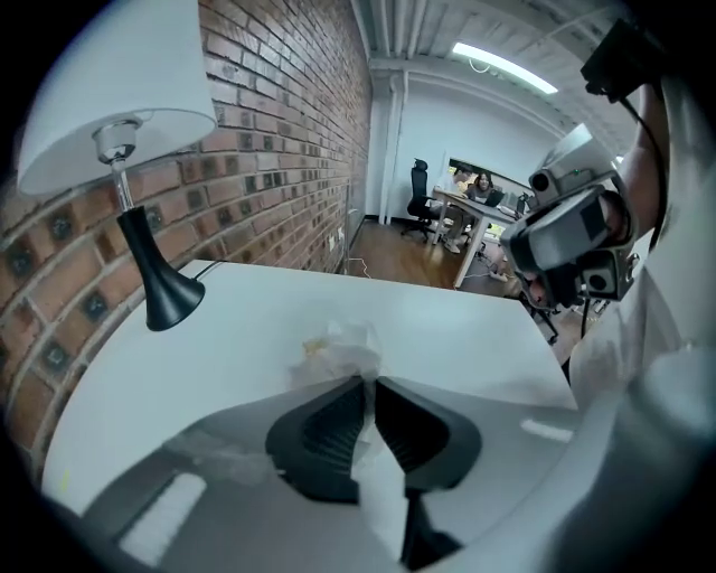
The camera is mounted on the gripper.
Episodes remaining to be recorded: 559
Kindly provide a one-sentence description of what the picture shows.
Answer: A gripper holds a crumpled white, tissue-like item above a white table bearing a lamp beside a brick wall, while people sit at a desk in the background and another gripper-like device is held at the right.
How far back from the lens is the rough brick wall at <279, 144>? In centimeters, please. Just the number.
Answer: 42
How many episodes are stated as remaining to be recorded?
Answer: 559 episodes
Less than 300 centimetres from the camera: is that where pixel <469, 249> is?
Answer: Yep.
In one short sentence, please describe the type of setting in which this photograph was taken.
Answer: The photograph was taken indoors, in a room that resembles an office or workshop.
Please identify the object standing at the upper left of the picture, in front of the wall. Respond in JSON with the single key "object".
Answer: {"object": "table lamp"}
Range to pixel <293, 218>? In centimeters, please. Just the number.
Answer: 63
